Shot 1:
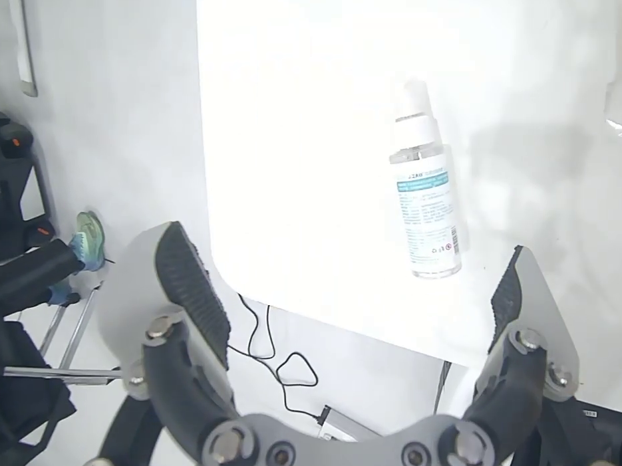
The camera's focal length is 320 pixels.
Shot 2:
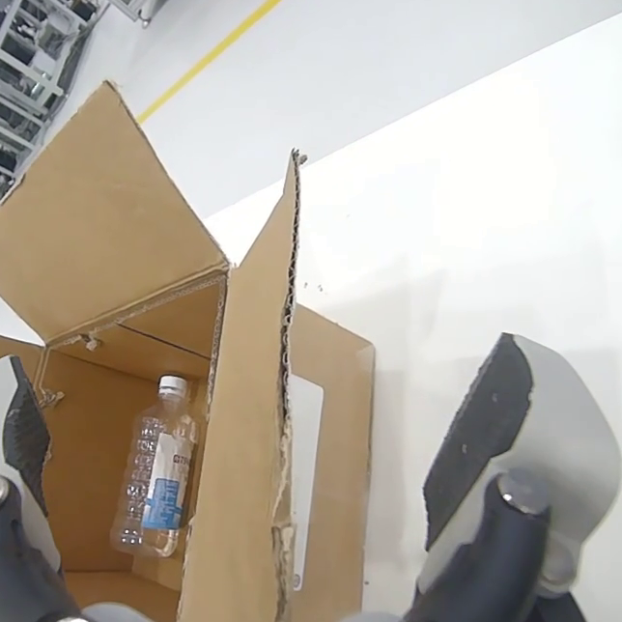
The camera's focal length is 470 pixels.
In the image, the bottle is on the left.
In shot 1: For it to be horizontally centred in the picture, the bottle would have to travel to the left.
